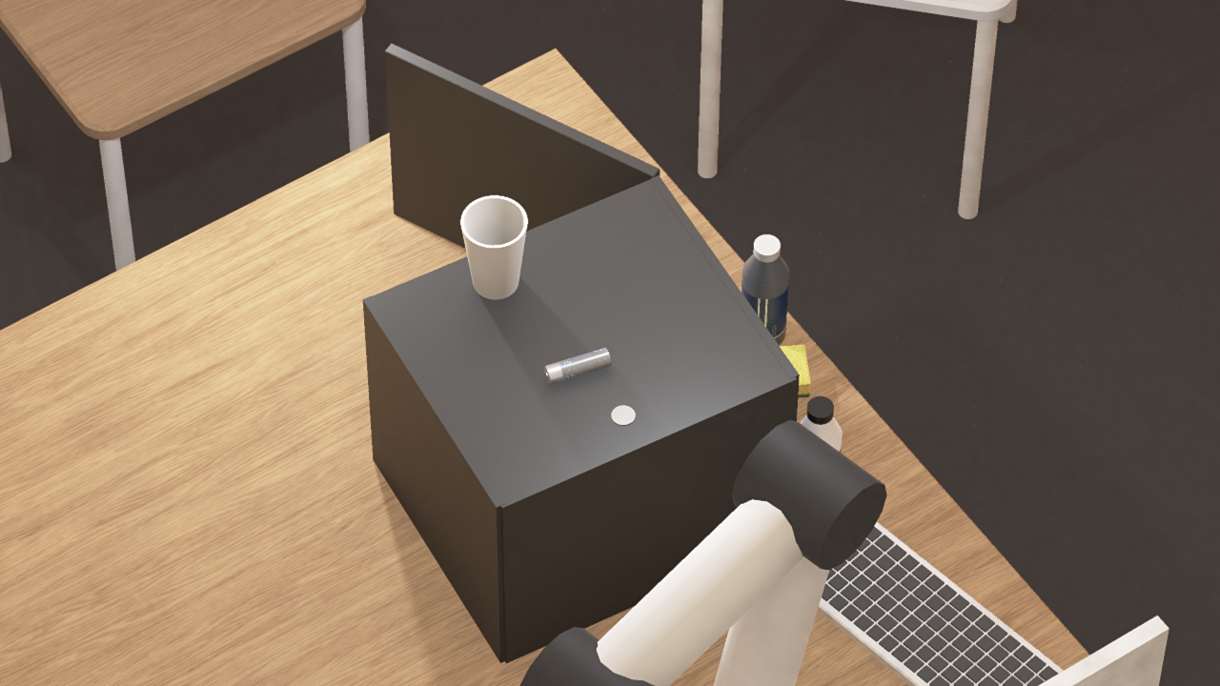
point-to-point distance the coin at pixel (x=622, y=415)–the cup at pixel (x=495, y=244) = 0.25 meters.
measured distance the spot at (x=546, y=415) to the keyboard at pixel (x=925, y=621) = 0.51 meters.
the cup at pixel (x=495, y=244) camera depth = 5.02 meters.
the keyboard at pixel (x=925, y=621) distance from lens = 5.10 meters.
